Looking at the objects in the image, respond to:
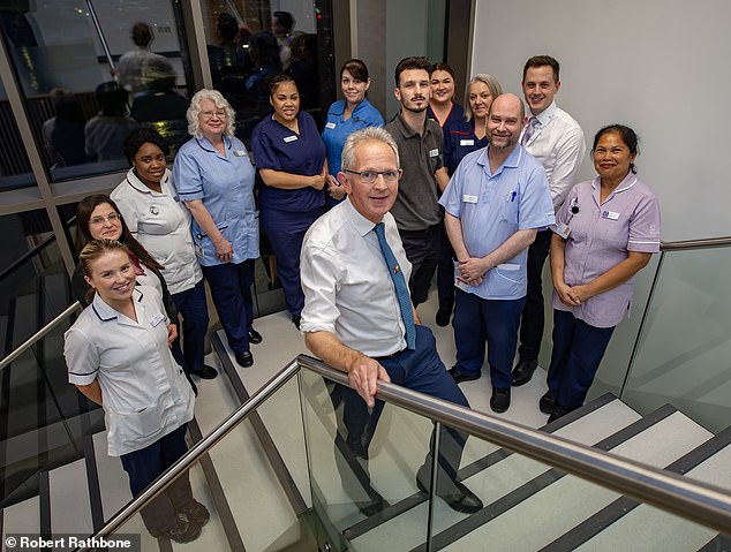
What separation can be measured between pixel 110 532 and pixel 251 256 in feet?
6.20

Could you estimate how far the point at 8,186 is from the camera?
352 centimetres

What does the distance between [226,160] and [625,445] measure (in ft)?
9.52

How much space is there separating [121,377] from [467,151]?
8.34ft

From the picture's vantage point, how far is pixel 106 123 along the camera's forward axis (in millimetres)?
3650

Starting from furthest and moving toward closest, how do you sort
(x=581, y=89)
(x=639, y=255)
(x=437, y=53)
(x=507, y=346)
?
(x=437, y=53) > (x=581, y=89) > (x=507, y=346) > (x=639, y=255)

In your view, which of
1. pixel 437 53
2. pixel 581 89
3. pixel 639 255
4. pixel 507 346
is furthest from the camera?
pixel 437 53

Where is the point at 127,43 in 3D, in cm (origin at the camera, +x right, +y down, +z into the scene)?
(-174, -171, 352)

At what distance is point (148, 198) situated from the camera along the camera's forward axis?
111 inches

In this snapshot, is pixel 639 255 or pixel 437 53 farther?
pixel 437 53

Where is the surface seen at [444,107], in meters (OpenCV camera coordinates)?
(0.57, -1.23, 3.50)

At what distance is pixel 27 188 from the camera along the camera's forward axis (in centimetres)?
354

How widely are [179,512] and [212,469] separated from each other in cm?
24

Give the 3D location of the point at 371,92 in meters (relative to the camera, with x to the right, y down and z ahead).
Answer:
(0.06, -1.64, 4.30)

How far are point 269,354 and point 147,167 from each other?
157 cm

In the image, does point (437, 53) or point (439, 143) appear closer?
point (439, 143)

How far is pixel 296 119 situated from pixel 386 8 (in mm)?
1639

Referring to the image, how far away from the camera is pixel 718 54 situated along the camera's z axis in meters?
2.61

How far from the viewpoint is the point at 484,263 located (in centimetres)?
264

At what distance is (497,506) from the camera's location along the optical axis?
191 centimetres

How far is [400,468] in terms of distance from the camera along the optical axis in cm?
204

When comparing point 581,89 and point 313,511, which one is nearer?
point 313,511

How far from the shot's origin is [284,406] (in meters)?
2.33
